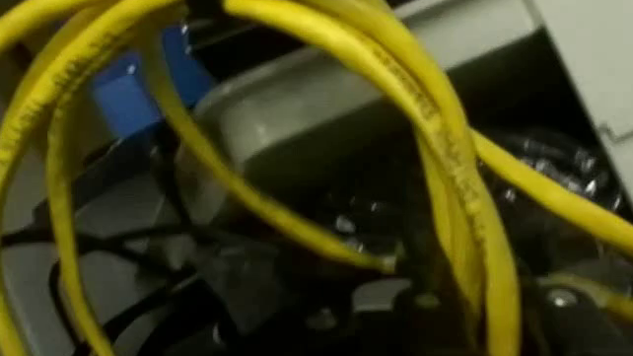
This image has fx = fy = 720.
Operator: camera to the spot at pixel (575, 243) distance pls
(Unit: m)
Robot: 0.232
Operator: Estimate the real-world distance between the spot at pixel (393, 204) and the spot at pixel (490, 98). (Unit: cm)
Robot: 5.6
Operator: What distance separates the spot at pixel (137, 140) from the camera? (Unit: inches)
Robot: 14.1
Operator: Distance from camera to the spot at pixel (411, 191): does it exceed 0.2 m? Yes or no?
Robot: Yes.
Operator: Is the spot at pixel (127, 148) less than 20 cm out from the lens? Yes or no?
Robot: No.
